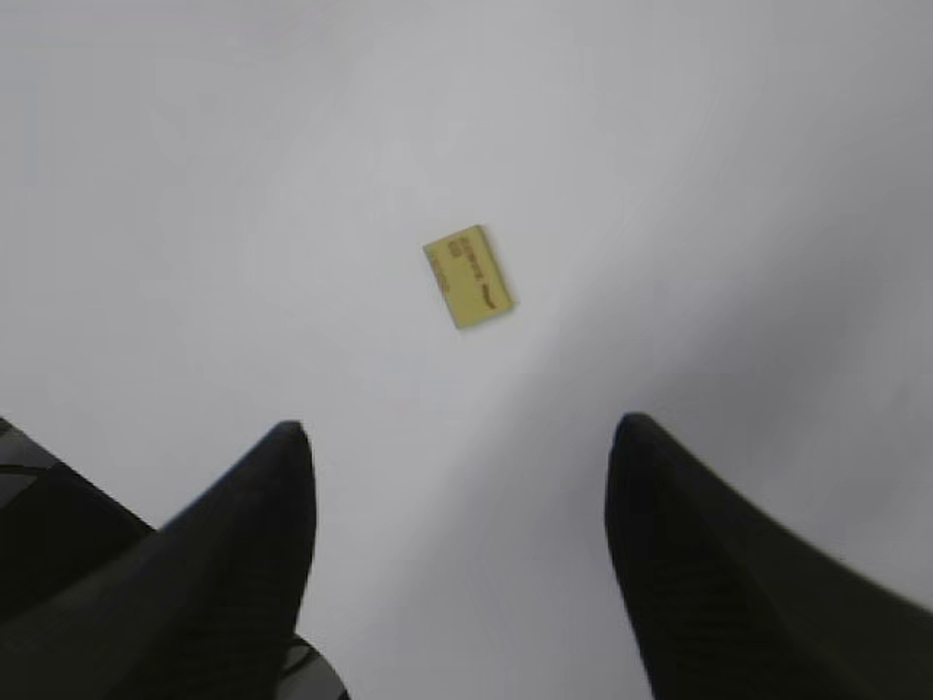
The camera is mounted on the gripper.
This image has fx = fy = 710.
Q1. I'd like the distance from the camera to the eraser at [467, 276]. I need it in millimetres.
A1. 240

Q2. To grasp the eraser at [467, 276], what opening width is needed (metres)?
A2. 0.021

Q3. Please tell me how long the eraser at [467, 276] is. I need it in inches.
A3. 1.2

